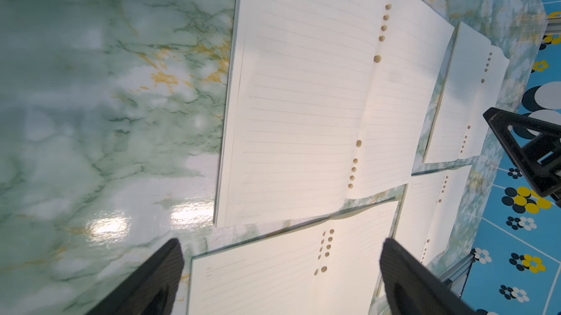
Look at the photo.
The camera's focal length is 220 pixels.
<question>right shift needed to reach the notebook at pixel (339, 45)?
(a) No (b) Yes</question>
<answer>b</answer>
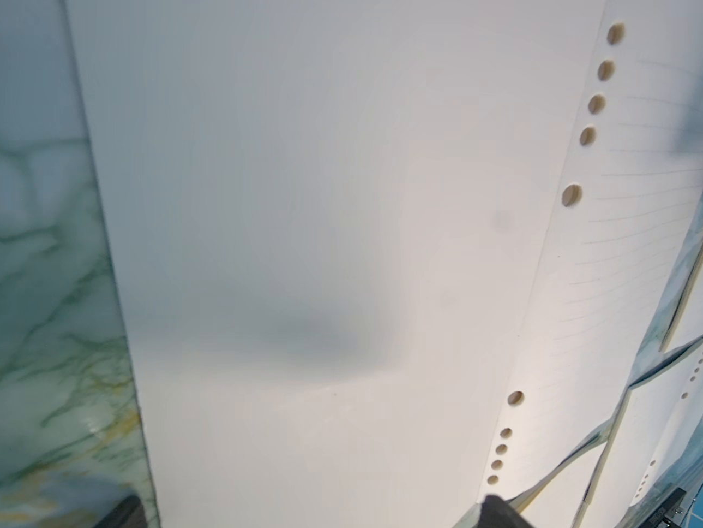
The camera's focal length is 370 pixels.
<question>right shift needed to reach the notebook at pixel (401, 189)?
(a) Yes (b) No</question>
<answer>a</answer>
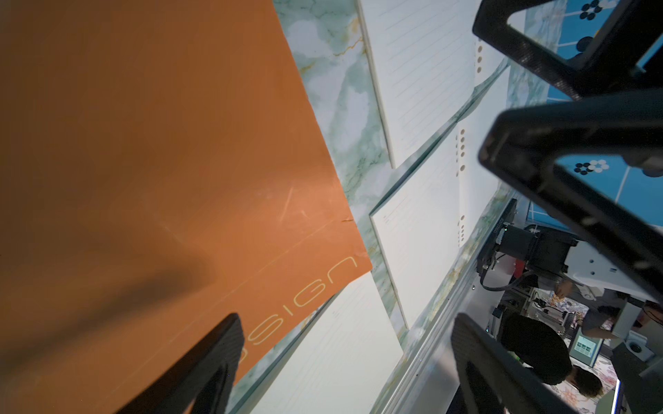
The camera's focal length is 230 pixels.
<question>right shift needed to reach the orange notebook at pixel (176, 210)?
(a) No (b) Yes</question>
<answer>a</answer>
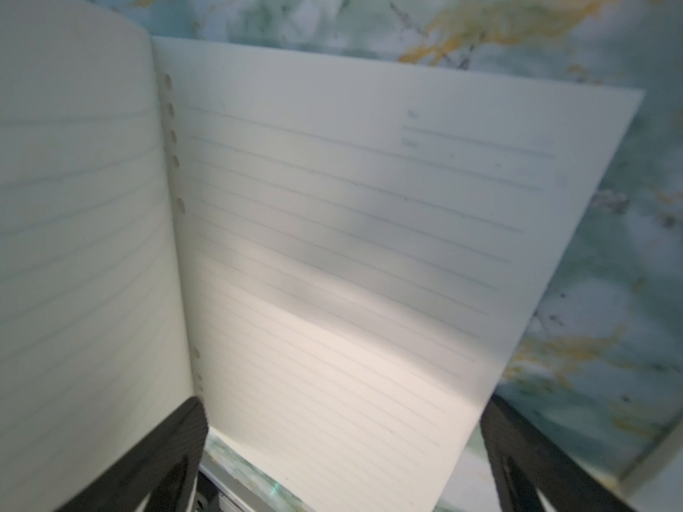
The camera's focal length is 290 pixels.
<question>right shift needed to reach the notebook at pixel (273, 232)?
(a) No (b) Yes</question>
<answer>a</answer>
